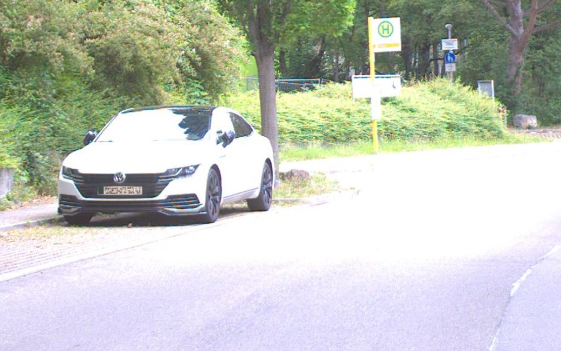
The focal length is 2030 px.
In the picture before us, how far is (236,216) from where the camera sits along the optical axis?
25177mm

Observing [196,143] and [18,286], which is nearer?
[18,286]

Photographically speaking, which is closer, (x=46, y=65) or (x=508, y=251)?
(x=508, y=251)

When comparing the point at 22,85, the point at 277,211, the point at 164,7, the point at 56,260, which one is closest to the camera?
the point at 56,260

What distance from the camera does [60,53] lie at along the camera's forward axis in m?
30.7

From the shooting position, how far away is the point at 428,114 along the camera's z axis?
55923 millimetres

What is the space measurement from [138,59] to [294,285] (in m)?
16.9

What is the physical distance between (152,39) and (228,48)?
425cm

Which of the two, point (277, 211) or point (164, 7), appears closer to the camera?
point (277, 211)

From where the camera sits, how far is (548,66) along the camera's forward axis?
3112 inches

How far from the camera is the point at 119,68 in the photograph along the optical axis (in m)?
33.8

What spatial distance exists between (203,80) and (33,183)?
10627 millimetres

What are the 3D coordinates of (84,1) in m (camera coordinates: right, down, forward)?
(-3.37, -2.98, 34.99)

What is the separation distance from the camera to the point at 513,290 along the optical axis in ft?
54.0

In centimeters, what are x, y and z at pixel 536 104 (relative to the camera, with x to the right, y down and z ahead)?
(963, -265, 7608)

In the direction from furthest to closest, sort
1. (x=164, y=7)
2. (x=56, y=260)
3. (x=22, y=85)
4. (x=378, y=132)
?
(x=378, y=132) > (x=164, y=7) > (x=22, y=85) > (x=56, y=260)

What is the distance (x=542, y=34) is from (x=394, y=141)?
2645cm

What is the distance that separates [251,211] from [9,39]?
20.1 feet

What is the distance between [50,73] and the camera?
101 feet

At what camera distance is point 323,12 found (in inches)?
1207

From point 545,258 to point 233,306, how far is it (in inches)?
221

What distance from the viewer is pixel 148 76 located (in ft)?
116

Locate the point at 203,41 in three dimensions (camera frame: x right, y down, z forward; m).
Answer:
(-1.41, -2.46, 37.43)
